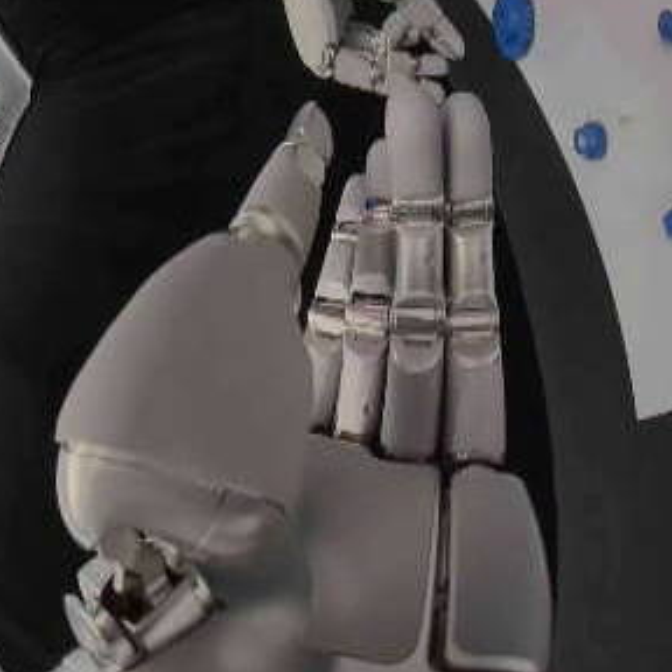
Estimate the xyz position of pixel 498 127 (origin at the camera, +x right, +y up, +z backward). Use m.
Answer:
(0.205, 0.187, -0.329)

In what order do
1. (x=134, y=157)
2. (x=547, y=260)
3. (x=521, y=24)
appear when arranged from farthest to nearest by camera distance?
(x=134, y=157) > (x=547, y=260) > (x=521, y=24)

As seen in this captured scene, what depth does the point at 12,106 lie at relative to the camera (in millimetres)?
735

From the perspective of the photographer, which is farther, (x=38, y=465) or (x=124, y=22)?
(x=124, y=22)

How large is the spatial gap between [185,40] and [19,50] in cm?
96.6

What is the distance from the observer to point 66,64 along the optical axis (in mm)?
914

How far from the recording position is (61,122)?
0.82 meters

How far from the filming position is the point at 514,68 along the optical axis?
0.26 metres

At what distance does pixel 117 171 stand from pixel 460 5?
93.8 cm

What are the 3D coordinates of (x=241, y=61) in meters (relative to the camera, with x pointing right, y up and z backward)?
(-0.275, 0.679, -0.800)

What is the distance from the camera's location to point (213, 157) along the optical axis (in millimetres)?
729

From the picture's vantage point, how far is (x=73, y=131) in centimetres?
79.9

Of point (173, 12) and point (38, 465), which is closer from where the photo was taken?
point (38, 465)

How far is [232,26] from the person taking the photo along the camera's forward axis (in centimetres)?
84.6

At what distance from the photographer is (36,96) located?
0.88m

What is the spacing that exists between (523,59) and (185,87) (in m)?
0.97

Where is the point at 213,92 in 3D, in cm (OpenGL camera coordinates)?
(-35.6, 58.3, -78.4)

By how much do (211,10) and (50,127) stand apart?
793 millimetres

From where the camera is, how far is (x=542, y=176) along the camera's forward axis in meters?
0.27

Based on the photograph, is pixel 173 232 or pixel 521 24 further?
pixel 173 232

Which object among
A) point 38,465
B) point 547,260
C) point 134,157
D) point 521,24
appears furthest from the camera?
point 134,157

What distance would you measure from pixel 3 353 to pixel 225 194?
0.78 meters

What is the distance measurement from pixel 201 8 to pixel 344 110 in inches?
33.55
